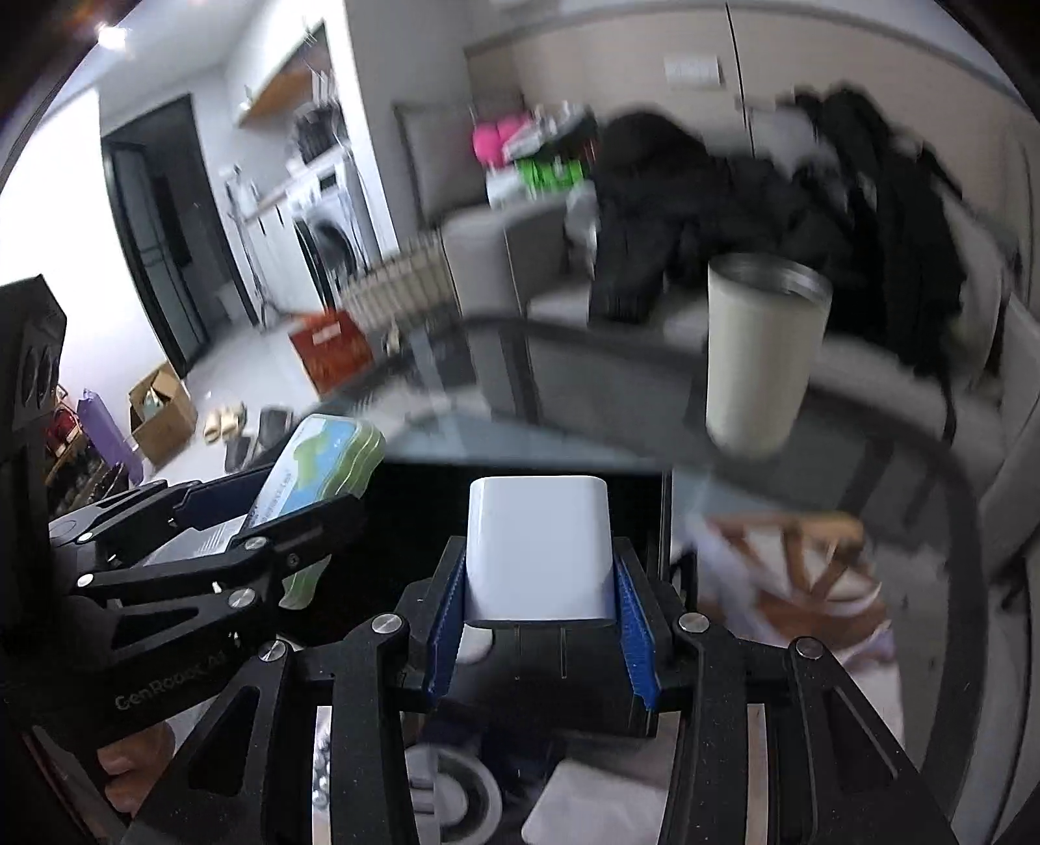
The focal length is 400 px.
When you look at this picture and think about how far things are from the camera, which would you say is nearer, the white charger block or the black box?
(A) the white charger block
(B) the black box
(A) the white charger block

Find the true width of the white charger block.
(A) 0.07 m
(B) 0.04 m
(B) 0.04 m

